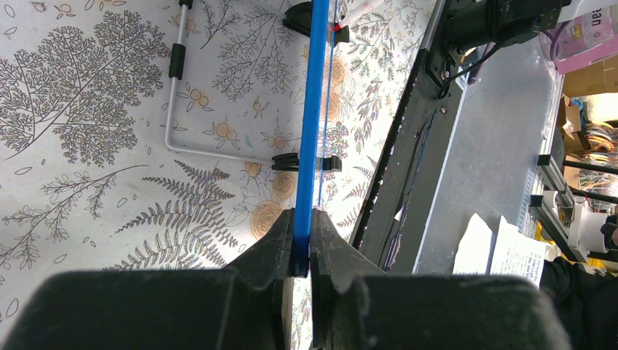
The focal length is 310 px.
How far is pixel x=43, y=228 from me, looking through this camera?
=> I'd estimate 0.205 m.
How far is pixel x=4, y=135 from me, looking through this camera?
=> I'd estimate 0.194 m.
How far is pixel x=488, y=137 from me, looking through this camera?
=> I'd estimate 0.601 m.
How far is pixel x=27, y=130 from me, looking through this camera?
=> I'd estimate 0.200 m.
How far is pixel x=241, y=238 from me, looking through this camera?
=> I'd estimate 0.292 m.
How far is pixel x=550, y=184 from me, looking through this camera?
=> I'd estimate 0.819 m.
